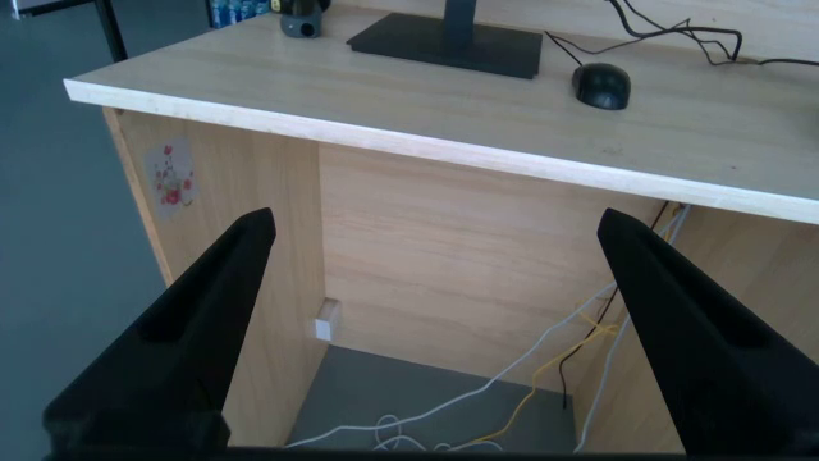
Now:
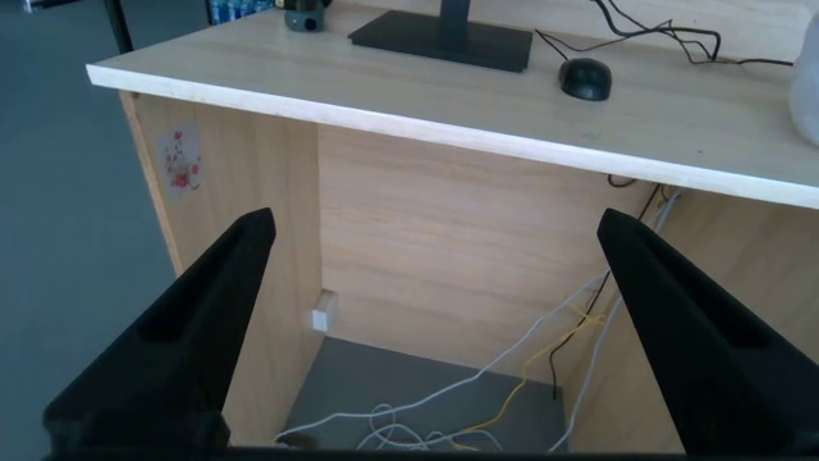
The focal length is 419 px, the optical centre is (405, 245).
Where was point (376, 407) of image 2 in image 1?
[381, 419]
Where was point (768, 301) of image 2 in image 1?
[797, 319]
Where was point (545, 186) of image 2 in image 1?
[554, 192]
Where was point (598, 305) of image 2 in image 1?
[609, 314]
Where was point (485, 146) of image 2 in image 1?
[496, 165]
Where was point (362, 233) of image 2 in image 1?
[365, 241]
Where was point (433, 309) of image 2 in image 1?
[438, 317]
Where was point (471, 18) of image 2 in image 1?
[477, 20]
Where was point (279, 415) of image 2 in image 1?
[282, 427]
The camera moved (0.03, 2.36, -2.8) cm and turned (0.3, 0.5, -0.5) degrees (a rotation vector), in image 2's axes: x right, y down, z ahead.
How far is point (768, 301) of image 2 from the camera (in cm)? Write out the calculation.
Match in image 1: (797, 319)
Lens distortion: small
Corrected for the turn = (797, 319) rotated by (-0.3, -0.5, 0.5) degrees = (790, 324)
Parallax in y = 324 - 301 = 23 px
Pixels from centre = 324 - 245 = 79 px
Depth = (focal length · move down - pixels from centre · move ahead) / parallax = (419 · 2.36 - 79 · (-2.8)) / 23 = (988.84 - (-221.2)) / 23 = 1210.04 / 23 = 52.6 cm
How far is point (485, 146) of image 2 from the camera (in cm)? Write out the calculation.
Match in image 1: (496, 165)
Lens distortion: small
Corrected for the turn = (496, 165) rotated by (-0.3, -0.5, 0.5) degrees = (493, 168)
Parallax in y = 168 - 146 = 22 px
Pixels from centre = 168 - 245 = -77 px
Depth = (focal length · move down - pixels from centre · move ahead) / parallax = (419 · 2.36 - (-77) · (-2.8)) / 22 = (988.84 - 215.6) / 22 = 773.24 / 22 = 35.1 cm
